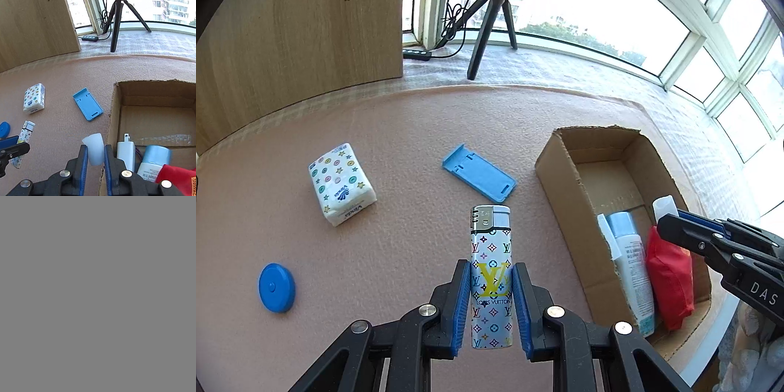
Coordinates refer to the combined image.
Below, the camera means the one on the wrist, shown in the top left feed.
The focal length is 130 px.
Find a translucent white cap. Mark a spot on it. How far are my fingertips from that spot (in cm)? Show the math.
Where the fingertips would meet: pixel (96, 151), depth ≈ 12.9 cm
Translucent white cap: pixel (95, 148), depth ≈ 12.0 cm
Ahead = object depth - fingertip depth = 12.0 - 12.9 = -0.9 cm
Right of the fingertips ≈ -0.1 cm
Down from the fingertips ≈ -0.5 cm
Total distance = √(ahead² + right² + down²) = √((-0.9)² + (-0.1)² + (-0.5)²) = 1.0 cm
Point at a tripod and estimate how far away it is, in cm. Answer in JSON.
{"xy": [119, 14], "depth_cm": 27.5}
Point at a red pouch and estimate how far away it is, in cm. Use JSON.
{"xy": [185, 184], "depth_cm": 10.9}
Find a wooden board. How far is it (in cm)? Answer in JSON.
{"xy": [26, 18], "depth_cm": 30.0}
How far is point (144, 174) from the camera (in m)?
0.153
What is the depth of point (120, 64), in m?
0.311
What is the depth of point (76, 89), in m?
0.302
